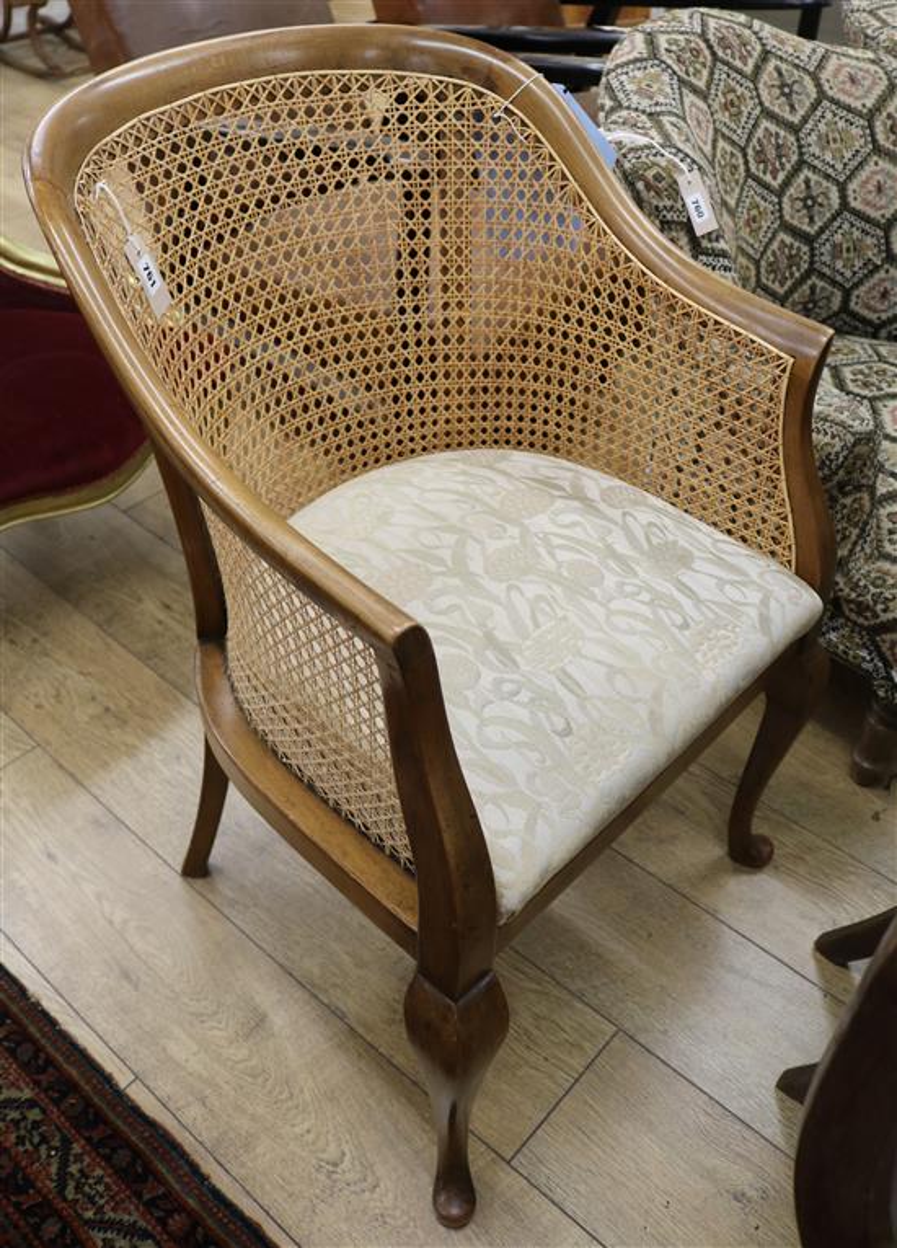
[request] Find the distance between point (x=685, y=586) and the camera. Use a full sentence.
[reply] From the viewpoint of this photo, point (x=685, y=586) is 1.36 m away.
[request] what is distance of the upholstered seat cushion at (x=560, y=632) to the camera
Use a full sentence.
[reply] The distance between the lens and the upholstered seat cushion at (x=560, y=632) is 1.31 m.
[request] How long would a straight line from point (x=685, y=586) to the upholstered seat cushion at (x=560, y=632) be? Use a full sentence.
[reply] The distance separating point (x=685, y=586) and the upholstered seat cushion at (x=560, y=632) is roughly 0.12 m.
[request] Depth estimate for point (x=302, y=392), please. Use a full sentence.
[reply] The distance from the camera to point (x=302, y=392) comes out to 1.45 m.
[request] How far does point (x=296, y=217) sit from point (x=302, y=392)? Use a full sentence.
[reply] The vector from point (x=302, y=392) to point (x=296, y=217) has a length of 0.15 m.
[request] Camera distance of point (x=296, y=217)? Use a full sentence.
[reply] The estimated depth of point (x=296, y=217) from the camera is 1.42 m.
